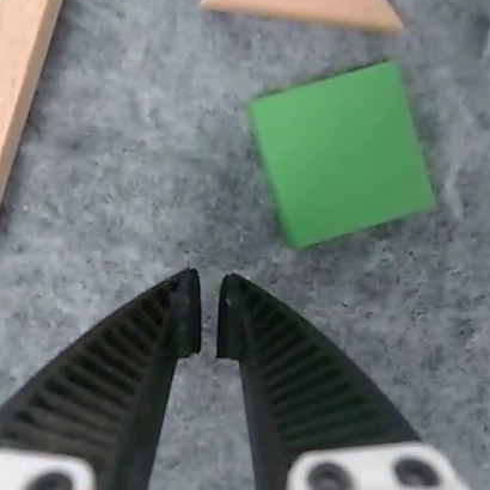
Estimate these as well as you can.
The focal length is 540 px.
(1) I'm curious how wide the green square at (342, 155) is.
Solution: 3.5 cm.
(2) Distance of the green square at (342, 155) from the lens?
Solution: 12.3 cm.
